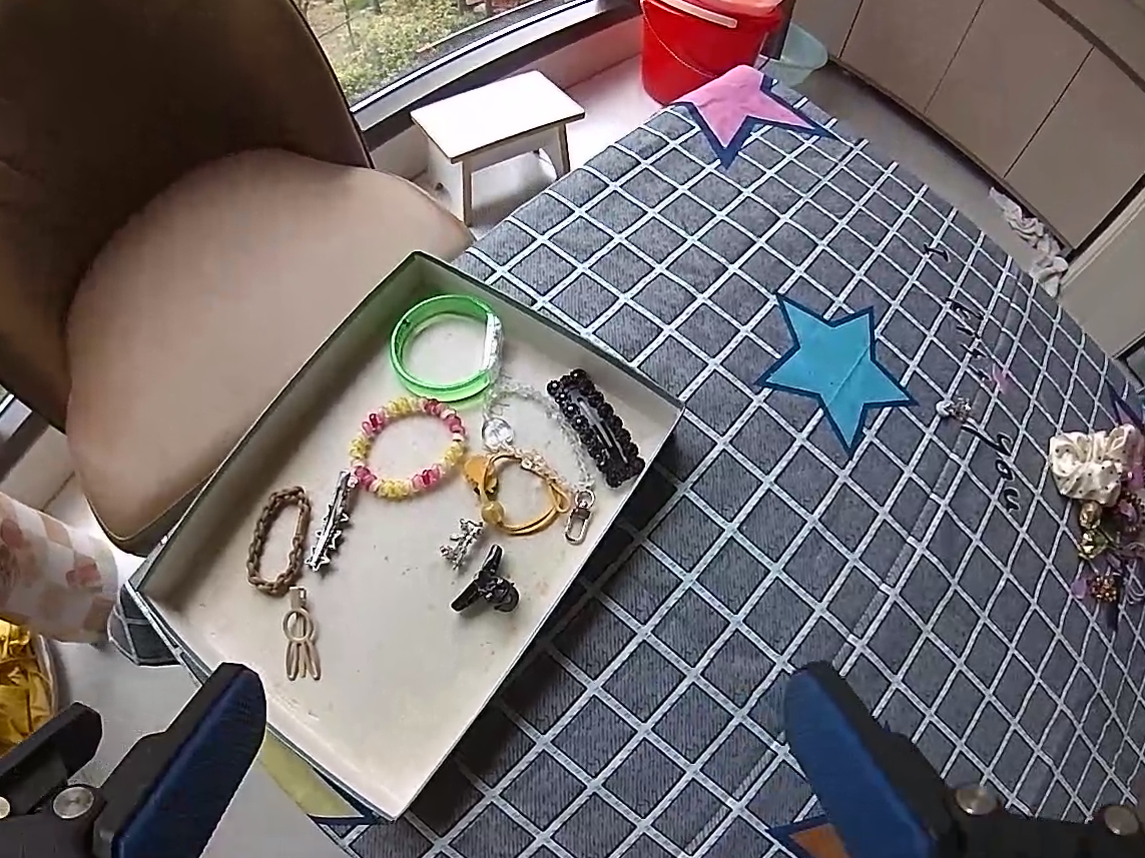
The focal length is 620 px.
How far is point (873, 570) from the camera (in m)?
0.36
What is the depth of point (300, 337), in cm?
55.2
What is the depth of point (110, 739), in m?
0.85
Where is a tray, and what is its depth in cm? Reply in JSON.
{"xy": [408, 671], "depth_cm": 34.4}
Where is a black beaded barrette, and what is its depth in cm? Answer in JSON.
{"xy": [580, 400], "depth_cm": 39.1}
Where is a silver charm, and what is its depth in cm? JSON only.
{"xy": [330, 531], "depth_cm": 36.0}
